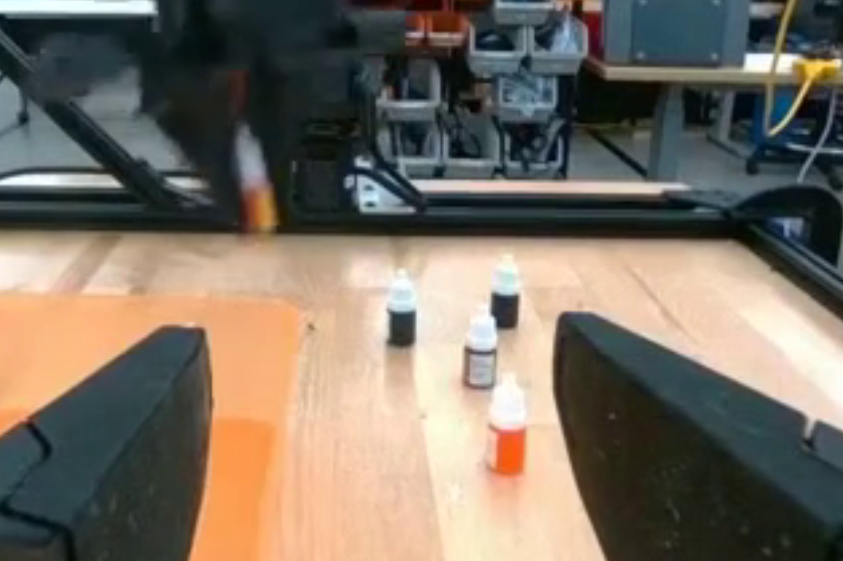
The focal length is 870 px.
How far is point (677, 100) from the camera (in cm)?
247.9
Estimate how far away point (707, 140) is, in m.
3.81
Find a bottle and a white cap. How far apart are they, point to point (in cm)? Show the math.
Bottle: pixel (508, 417), depth ≈ 42.6 cm
White cap: pixel (479, 339), depth ≈ 50.9 cm
Gap in the image plane ≈ 2.5 cm
Depth gap = 50.9 - 42.6 = 8.3 cm
Total distance = √(gap in the image plane² + depth gap²) = √(2.5² + 8.3²) = 8.7 cm
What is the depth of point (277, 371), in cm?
47.9
